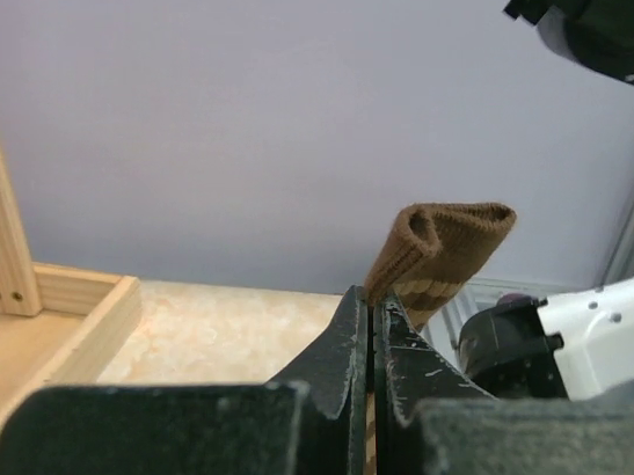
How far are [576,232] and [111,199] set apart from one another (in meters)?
0.613

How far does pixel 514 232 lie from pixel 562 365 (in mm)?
368

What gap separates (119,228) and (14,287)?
0.173 m

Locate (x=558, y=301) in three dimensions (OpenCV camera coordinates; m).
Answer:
(0.175, 0.047, 0.345)

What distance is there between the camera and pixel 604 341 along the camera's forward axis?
0.311 m

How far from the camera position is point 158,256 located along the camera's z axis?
2.263 feet

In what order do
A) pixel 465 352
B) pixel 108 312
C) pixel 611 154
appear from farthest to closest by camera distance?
pixel 611 154, pixel 108 312, pixel 465 352

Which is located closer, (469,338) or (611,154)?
(469,338)

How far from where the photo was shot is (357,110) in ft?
1.957

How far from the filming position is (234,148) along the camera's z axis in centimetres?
62.6

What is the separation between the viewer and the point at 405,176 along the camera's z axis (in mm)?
630

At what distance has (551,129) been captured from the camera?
0.591 metres

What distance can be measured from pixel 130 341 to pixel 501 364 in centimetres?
36.9

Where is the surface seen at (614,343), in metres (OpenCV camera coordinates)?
(0.197, 0.070, 0.310)

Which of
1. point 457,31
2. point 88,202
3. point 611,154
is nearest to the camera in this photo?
point 457,31

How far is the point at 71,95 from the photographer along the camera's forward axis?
60.7 centimetres

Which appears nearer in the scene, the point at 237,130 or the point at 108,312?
the point at 108,312

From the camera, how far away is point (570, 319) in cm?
32.7

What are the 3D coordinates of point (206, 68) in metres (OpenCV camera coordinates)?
(-0.124, -0.193, 0.586)

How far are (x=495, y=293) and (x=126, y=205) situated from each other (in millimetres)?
494

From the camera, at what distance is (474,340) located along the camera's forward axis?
14.29 inches

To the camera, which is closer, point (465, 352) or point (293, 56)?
point (465, 352)

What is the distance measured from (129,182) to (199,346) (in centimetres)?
24.7
